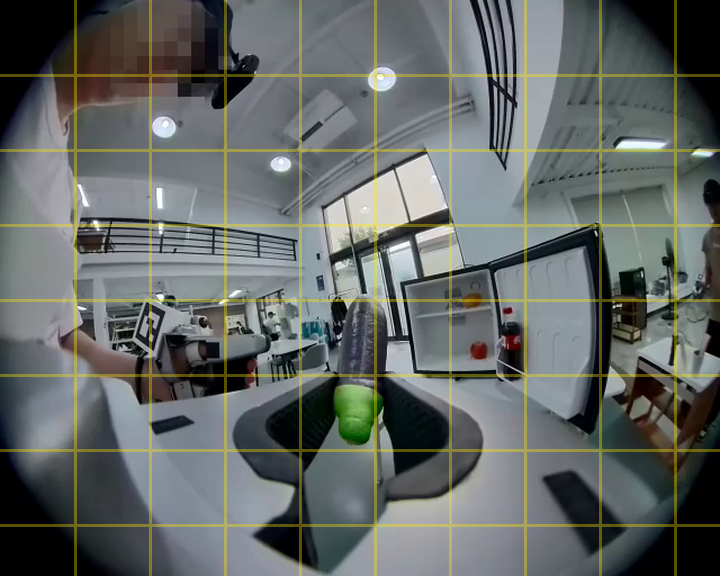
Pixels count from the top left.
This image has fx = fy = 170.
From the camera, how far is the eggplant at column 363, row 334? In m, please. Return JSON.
{"estimate_m": 0.11}
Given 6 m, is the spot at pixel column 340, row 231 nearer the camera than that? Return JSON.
{"estimate": true}
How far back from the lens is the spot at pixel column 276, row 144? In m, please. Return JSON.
{"estimate_m": 3.13}
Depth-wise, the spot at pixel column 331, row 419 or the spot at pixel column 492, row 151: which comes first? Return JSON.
{"estimate": "spot at pixel column 331, row 419"}
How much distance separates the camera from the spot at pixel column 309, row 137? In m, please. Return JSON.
{"estimate_m": 3.01}
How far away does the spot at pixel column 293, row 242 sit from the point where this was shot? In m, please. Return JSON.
{"estimate_m": 5.19}
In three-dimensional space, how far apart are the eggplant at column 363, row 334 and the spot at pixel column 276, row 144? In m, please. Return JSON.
{"estimate_m": 5.06}
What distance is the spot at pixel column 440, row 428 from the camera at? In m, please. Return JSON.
{"estimate_m": 0.05}
